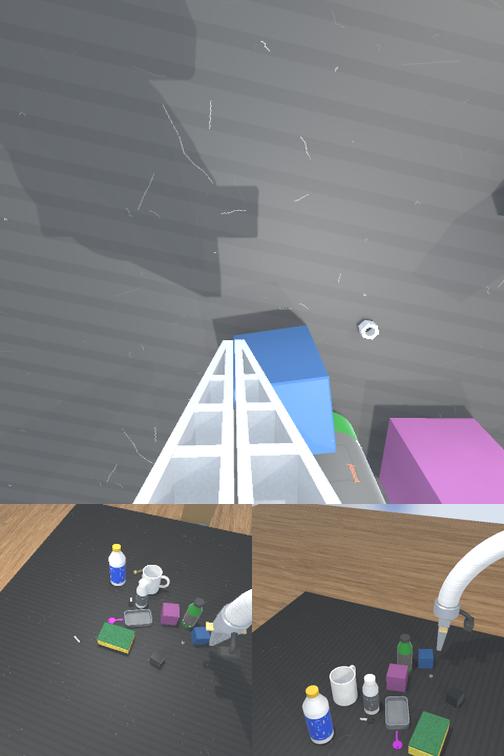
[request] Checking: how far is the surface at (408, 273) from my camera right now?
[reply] 16.5 cm.
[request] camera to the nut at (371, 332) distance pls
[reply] 17.2 cm.
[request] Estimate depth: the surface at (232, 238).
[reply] 15.5 cm.
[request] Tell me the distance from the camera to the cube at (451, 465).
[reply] 16.4 cm.
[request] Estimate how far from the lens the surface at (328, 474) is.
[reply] 15.2 cm.
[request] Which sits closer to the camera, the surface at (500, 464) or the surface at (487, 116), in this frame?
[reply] The surface at (487, 116).
